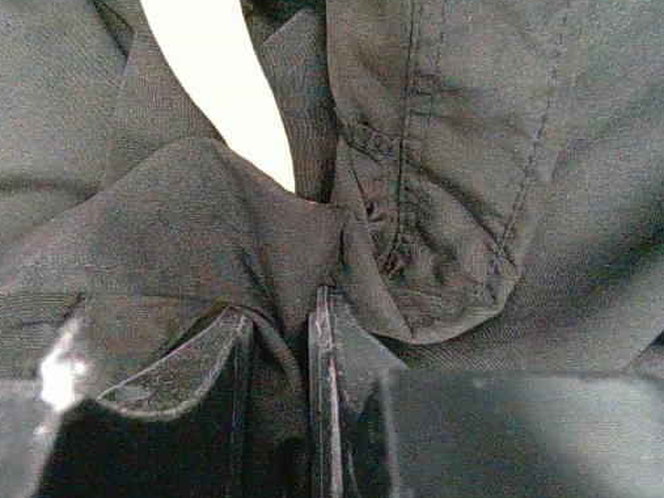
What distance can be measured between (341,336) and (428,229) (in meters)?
0.051

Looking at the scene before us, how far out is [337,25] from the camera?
133 mm

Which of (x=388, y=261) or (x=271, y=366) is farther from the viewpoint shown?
(x=388, y=261)

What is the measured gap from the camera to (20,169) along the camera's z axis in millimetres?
145

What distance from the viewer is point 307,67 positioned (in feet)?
0.449

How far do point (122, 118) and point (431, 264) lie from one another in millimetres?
95

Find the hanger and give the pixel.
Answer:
(204, 37)

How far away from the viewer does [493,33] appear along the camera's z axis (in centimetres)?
12.7

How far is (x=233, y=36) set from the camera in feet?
0.405

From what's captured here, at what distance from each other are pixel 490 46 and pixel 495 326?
7.7 centimetres

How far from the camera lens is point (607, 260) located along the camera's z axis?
14.8 centimetres

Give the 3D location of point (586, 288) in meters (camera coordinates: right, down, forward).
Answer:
(0.072, 0.011, 0.148)

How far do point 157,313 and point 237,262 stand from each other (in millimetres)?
24

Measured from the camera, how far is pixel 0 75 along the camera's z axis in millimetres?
140

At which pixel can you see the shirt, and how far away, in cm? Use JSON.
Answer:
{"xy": [283, 313], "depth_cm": 12.7}

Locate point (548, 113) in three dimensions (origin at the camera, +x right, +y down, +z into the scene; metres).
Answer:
(0.056, -0.035, 0.133)

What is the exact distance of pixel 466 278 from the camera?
0.142m
